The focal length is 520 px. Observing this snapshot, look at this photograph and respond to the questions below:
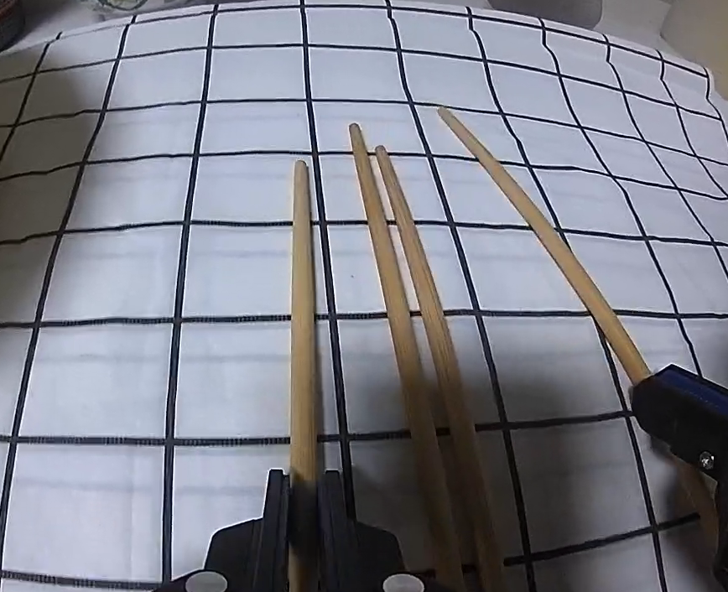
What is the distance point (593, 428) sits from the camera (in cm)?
14.7

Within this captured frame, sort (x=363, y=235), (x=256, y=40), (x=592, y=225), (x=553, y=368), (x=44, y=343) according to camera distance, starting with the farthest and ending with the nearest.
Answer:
(x=256, y=40)
(x=592, y=225)
(x=363, y=235)
(x=553, y=368)
(x=44, y=343)

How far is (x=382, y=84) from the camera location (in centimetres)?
23.4

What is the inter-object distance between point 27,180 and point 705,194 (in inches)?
13.14

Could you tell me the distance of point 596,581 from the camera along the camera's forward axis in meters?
0.118

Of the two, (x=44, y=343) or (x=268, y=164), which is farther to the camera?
(x=268, y=164)

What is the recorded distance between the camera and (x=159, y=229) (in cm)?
16.7

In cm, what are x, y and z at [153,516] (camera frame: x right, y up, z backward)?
(-5.2, -5.5, -11.3)

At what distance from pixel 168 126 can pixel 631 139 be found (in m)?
0.238

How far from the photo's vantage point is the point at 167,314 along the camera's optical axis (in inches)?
5.82

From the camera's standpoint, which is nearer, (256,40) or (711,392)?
(711,392)

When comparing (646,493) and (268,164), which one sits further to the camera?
(268,164)

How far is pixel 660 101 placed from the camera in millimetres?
276

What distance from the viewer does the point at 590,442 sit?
0.144 meters

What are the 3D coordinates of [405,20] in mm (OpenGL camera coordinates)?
(26, 151, -253)

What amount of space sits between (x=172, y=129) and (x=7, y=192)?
75 mm

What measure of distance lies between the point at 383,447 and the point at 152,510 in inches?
2.50

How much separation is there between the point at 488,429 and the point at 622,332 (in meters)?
0.069

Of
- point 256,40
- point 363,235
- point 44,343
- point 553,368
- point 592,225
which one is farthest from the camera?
point 256,40

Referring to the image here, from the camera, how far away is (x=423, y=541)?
0.120 m

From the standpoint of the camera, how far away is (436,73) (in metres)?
0.244

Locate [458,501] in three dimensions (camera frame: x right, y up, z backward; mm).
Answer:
(26, -54, -127)

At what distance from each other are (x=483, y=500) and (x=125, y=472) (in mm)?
96
